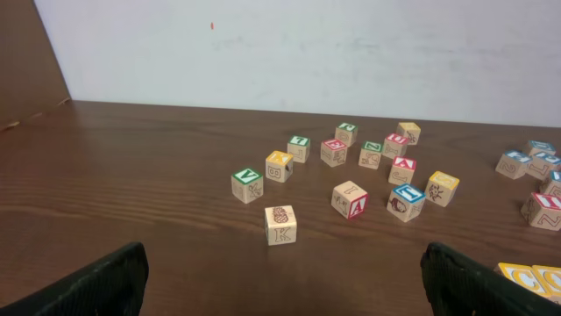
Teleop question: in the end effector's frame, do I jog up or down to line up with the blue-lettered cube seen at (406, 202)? down
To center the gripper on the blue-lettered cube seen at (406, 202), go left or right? right
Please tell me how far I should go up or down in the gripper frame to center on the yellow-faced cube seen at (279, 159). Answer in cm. down by 10 cm
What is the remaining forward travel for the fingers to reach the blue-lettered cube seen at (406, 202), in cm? about 20 cm
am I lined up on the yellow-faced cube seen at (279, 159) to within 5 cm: no
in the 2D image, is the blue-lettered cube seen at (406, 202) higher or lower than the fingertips higher
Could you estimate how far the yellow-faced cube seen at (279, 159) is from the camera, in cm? about 40 cm
